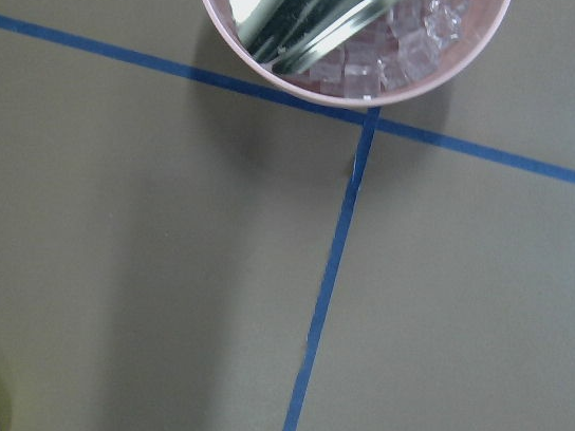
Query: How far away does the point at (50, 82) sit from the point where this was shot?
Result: 39.0 cm
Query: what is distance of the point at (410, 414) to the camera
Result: 38.8 cm
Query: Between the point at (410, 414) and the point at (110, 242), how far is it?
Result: 27.4 cm
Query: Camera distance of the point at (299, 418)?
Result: 38.8 cm
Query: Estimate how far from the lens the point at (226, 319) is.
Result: 38.9 cm
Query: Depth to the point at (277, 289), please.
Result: 38.9 cm
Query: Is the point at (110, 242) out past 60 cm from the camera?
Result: no
